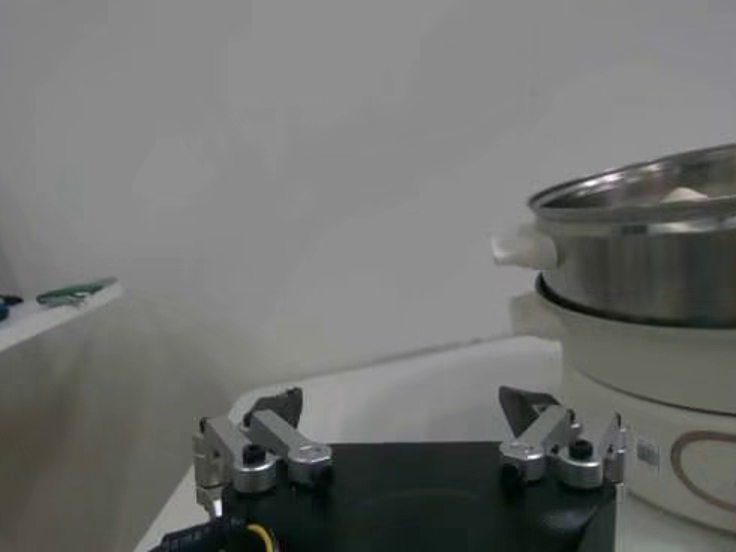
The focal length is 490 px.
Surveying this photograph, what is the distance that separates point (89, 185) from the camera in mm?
698

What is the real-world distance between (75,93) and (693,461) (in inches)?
31.25

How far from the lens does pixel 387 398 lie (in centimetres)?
60.0

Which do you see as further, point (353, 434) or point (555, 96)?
point (555, 96)

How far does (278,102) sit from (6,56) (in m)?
0.373

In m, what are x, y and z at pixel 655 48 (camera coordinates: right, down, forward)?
(0.365, -0.288, 0.615)

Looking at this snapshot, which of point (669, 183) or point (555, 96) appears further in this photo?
point (555, 96)

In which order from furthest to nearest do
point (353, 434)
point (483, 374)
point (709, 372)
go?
point (483, 374) > point (353, 434) > point (709, 372)

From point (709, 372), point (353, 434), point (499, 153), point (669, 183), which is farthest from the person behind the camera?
point (499, 153)

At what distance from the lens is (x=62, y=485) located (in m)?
0.805

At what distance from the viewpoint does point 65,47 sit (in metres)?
0.661

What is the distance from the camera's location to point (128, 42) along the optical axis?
655 millimetres

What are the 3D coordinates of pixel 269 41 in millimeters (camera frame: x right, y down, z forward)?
(-129, -306, 644)

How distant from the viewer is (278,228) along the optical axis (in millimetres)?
694

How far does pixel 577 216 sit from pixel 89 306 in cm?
50.0

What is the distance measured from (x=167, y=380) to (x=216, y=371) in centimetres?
8.1

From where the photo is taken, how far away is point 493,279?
0.689 m

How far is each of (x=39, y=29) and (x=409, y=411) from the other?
2.263 ft

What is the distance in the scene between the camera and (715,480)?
0.949 feet

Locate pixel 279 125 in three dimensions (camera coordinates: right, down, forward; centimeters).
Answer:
(-11.9, -20.2, 66.5)

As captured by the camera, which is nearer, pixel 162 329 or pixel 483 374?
pixel 483 374

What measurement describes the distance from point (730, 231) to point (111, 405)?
0.817m

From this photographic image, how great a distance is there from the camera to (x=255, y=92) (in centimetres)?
65.8
